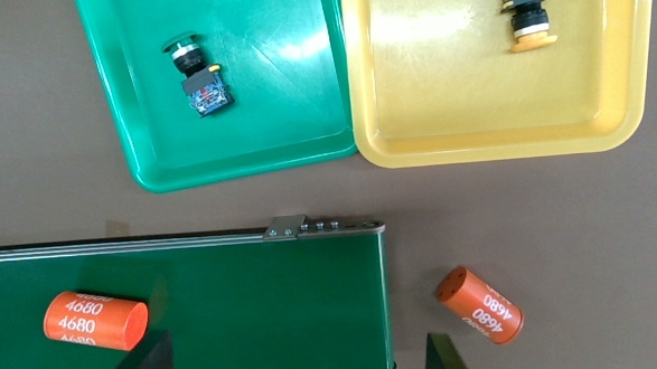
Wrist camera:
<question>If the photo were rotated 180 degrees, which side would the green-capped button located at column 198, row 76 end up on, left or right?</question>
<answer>right</answer>
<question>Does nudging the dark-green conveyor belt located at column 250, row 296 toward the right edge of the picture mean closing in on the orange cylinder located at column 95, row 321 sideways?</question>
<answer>no</answer>
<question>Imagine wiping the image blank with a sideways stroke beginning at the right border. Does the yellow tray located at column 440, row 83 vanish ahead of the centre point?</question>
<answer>yes</answer>
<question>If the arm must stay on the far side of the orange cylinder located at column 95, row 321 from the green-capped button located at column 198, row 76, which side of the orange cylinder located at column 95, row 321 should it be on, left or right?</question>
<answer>left</answer>
